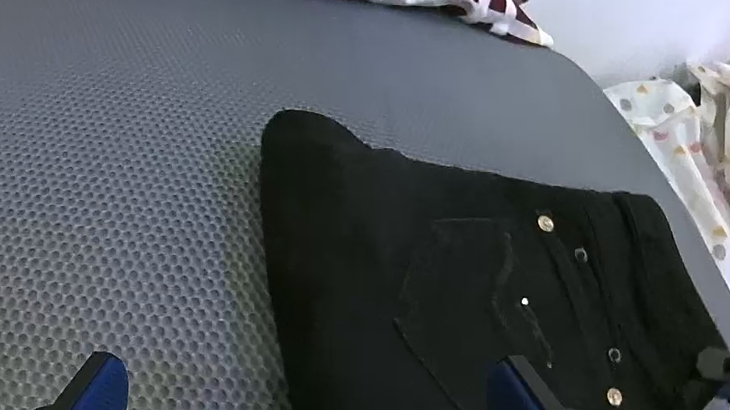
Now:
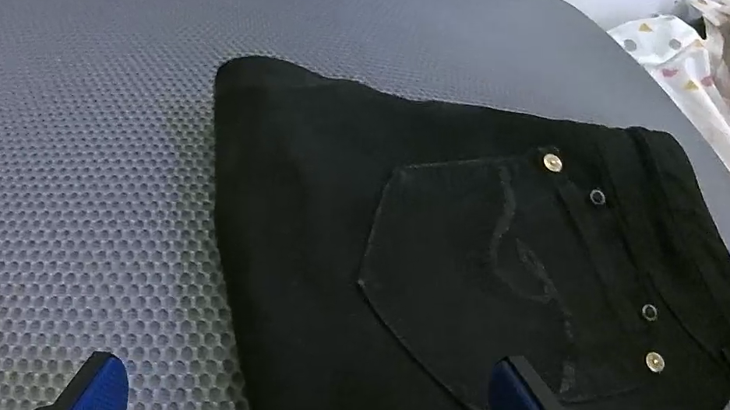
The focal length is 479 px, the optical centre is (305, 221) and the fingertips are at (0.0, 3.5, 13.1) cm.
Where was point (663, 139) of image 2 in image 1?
[646, 203]
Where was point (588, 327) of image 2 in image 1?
[564, 365]
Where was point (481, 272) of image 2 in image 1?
[486, 315]
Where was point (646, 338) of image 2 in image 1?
[610, 377]
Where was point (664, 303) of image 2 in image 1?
[629, 349]
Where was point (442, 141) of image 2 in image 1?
[460, 201]
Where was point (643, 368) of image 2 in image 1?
[605, 402]
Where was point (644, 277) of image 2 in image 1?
[615, 327]
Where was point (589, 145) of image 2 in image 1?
[579, 209]
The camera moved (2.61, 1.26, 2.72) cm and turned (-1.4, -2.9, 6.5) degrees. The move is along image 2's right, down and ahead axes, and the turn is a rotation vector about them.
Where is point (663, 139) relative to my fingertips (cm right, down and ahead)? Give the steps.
In image 1: (646, 203)
Lens distortion: too large to triangulate
Estimated depth ≈ 23.0 cm
Right of the camera ≈ 21.9 cm
Down from the camera ≈ -5.0 cm
From the fingertips = (right, down, depth) − fingertips = (21.9, -5.0, 23.0) − (0.0, 3.5, 13.1) = (21.9, -8.5, 9.9) cm
Between the fingers? no
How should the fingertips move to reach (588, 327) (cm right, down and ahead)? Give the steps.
In image 1: (564, 365)
Lens distortion: too large to triangulate
Estimated depth ≈ 17.2 cm
Right of the camera ≈ 11.9 cm
Down from the camera ≈ 4.4 cm
From the fingertips = (right, down, depth) − fingertips = (11.9, 4.4, 17.2) − (0.0, 3.5, 13.1) = (11.9, 0.9, 4.1) cm
Between the fingers? no
